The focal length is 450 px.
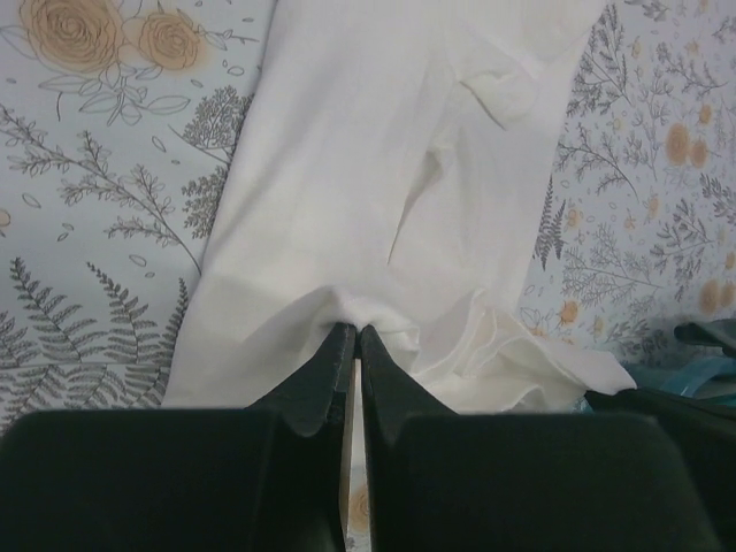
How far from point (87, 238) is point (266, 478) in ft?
0.733

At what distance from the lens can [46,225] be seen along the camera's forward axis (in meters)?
0.207

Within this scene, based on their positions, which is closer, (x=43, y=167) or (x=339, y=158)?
(x=43, y=167)

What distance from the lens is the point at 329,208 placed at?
269 millimetres

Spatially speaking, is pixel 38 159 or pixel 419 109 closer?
pixel 38 159

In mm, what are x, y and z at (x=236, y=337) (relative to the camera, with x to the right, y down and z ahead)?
(-66, 31, 243)

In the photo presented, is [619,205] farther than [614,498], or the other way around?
[619,205]

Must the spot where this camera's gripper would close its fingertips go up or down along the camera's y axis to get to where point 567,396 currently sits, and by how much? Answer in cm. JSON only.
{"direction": "down", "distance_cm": 4.3}

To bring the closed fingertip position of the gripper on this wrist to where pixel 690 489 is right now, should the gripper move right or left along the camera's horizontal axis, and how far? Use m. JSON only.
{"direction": "right", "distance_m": 0.024}

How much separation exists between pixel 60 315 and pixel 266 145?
0.135 metres

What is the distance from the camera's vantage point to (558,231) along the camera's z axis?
0.369m

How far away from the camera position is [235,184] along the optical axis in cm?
24.4

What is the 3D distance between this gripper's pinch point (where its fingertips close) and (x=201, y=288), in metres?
0.120

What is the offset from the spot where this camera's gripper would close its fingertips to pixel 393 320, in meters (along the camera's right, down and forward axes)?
(0.014, -0.004, 0.009)

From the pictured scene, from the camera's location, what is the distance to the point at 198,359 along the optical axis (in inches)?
9.35

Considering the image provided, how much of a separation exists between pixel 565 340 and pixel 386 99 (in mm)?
256

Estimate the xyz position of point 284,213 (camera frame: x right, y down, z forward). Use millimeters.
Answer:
(-42, -38, 257)

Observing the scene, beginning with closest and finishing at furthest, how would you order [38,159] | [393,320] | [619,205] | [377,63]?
1. [393,320]
2. [38,159]
3. [377,63]
4. [619,205]

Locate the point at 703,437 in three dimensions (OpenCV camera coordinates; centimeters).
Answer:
(15.0, 6.9, 19.4)

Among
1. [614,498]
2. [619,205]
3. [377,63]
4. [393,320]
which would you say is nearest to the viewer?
[614,498]

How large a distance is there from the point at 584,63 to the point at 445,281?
0.715 ft

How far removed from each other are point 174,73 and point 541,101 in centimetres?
26.3

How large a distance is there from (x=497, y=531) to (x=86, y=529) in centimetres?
2.6

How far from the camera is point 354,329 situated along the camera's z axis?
137 mm

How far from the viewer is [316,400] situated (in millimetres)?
83

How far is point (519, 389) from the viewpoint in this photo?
0.755ft

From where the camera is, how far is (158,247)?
231 mm
